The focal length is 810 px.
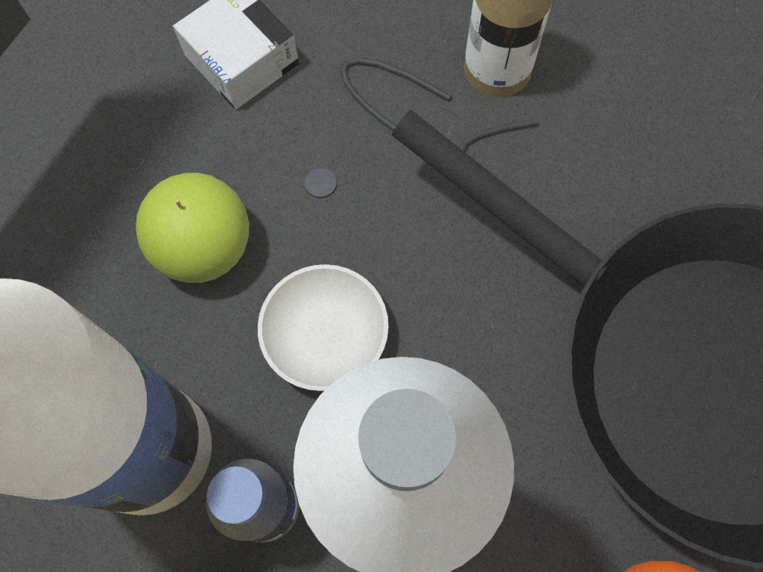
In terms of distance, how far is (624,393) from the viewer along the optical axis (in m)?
0.559

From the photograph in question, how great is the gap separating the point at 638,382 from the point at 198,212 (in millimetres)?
323

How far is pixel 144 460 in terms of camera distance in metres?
0.423

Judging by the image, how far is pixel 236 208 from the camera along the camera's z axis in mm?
553

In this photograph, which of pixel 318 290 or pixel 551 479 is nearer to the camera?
pixel 551 479

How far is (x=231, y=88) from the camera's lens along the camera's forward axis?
0.611 meters

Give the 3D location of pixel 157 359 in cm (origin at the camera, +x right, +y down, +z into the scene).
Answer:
(-16.0, 5.2, 57.5)

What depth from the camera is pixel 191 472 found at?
516 millimetres

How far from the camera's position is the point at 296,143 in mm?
629

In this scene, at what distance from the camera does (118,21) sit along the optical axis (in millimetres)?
667

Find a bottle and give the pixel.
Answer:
(403, 468)

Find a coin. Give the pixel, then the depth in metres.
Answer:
(320,182), 0.616 metres

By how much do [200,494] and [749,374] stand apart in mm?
388

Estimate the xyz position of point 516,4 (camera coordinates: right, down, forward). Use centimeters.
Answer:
(9.0, -18.8, 53.7)

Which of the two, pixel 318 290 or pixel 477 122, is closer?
pixel 318 290

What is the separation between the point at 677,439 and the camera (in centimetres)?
54.9

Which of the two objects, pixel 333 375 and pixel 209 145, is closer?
pixel 333 375

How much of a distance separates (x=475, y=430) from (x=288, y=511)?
232mm

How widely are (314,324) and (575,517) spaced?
0.222 metres
